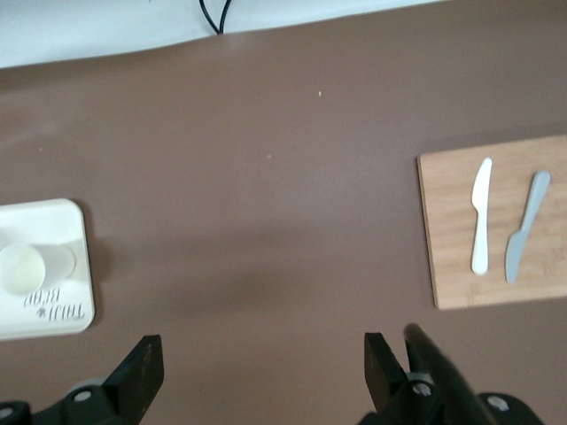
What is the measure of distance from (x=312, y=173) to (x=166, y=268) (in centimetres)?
28.2

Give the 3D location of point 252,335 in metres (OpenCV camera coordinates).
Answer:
(-0.054, 0.195, 0.551)

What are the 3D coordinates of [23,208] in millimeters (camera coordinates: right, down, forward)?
(-438, -9, 567)

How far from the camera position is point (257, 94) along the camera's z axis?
21.35 inches

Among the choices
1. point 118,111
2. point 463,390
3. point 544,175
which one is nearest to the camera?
point 463,390

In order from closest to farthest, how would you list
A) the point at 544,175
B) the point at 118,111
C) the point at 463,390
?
1. the point at 463,390
2. the point at 544,175
3. the point at 118,111

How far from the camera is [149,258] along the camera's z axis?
0.559 metres

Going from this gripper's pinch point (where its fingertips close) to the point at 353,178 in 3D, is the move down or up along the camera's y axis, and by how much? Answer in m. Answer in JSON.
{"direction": "up", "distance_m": 0.115}

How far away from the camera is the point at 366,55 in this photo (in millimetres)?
531

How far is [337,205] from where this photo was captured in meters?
0.538

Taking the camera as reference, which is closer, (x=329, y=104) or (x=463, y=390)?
(x=463, y=390)

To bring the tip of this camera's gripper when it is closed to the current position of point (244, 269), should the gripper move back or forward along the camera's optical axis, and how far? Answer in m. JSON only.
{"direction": "forward", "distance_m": 0.385}

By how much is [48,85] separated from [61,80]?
0.025 meters

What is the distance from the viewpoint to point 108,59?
55.7 centimetres

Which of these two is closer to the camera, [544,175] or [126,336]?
[544,175]

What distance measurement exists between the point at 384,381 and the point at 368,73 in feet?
1.667

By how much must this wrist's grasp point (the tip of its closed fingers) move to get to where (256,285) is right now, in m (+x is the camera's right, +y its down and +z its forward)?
(-0.036, 0.055, 0.385)

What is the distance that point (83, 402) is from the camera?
10.0 centimetres

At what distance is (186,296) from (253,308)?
0.367ft

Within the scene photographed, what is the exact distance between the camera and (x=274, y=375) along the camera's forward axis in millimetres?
550

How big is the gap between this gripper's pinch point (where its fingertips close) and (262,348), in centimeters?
41.7

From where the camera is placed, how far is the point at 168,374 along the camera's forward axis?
0.561 meters

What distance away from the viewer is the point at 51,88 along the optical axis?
22.18 inches

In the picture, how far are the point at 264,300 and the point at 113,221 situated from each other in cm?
27.9

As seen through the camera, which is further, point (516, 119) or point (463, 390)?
point (516, 119)

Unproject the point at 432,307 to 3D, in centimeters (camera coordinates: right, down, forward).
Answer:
(22.9, 14.6, 53.1)

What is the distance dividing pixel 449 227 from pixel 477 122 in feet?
0.548
